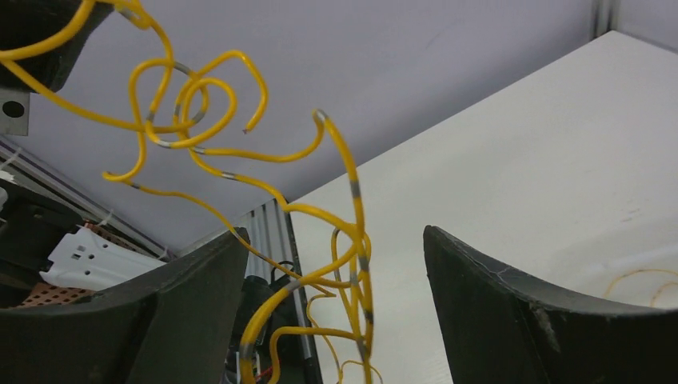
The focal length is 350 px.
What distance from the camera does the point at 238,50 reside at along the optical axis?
1.811ft

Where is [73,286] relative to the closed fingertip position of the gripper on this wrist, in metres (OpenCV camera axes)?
(-0.288, 0.085, 0.227)

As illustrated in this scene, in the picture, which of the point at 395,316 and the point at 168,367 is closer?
the point at 168,367

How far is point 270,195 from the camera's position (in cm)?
76.0

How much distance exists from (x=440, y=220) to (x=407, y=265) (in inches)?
3.52

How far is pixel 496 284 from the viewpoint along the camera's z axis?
84 mm

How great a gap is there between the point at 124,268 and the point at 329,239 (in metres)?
0.33

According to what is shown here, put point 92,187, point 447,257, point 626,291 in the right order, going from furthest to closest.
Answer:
point 92,187 → point 626,291 → point 447,257

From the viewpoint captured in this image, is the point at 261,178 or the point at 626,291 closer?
the point at 626,291

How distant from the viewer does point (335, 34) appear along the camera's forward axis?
57.3cm

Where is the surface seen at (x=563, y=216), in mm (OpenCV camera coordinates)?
(307, 31, 465)

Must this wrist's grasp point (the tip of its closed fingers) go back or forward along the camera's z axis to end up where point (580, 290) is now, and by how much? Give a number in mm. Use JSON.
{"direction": "forward", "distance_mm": 202}

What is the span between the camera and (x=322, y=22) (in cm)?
55.4

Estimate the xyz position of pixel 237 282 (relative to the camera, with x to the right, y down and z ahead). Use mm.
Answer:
(-38, 34, 132)

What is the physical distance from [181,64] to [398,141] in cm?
43.6

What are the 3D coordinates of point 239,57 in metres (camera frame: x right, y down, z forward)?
(-0.157, -0.218, 0.552)

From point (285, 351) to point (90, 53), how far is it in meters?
0.53

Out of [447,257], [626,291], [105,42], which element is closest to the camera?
[447,257]

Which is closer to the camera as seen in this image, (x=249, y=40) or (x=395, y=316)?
(x=395, y=316)

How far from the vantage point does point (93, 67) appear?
1.693 ft

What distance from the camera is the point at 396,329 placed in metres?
0.47

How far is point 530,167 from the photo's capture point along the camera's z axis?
1.755ft

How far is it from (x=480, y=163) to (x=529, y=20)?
0.30 meters

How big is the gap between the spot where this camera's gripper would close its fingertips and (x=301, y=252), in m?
0.49

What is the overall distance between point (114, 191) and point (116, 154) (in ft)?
0.28

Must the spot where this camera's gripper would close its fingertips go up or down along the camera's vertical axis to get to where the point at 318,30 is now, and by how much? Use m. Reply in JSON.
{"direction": "up", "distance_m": 0.283}

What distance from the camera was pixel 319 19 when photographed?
551 millimetres
